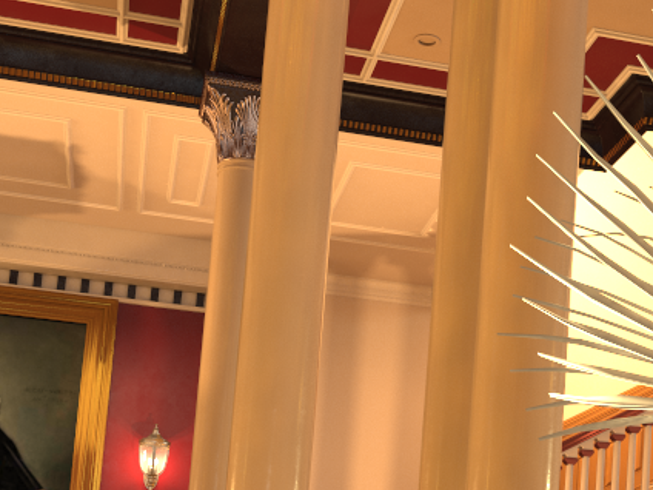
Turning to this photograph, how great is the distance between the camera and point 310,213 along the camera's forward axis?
230 inches

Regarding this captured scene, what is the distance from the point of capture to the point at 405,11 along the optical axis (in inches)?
351

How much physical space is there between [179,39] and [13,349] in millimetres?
5098

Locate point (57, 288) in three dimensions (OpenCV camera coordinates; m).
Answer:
(-2.67, 0.47, 13.87)

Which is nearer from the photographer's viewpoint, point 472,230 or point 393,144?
point 472,230

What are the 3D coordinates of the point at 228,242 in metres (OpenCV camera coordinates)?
(-0.64, 0.00, 9.10)

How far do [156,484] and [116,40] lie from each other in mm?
5265

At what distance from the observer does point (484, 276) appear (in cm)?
513

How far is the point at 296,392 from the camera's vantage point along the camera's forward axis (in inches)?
220

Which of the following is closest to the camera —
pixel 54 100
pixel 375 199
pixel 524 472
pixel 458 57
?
pixel 524 472

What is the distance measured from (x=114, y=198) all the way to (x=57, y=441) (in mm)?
2455

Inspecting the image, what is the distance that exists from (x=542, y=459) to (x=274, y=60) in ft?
7.33

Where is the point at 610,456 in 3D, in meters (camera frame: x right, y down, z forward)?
(3.15, 2.27, 14.46)

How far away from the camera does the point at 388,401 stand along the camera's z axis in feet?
46.9

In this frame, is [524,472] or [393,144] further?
[393,144]

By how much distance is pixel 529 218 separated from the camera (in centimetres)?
508

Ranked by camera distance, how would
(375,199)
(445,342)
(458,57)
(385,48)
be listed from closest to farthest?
(445,342) → (458,57) → (385,48) → (375,199)

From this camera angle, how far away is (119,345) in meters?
13.8

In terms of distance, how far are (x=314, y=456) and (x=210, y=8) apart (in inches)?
243

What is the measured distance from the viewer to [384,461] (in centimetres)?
1407

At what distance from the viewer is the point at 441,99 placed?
9.99 metres

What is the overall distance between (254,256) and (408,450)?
867 centimetres

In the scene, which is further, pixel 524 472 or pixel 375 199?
pixel 375 199
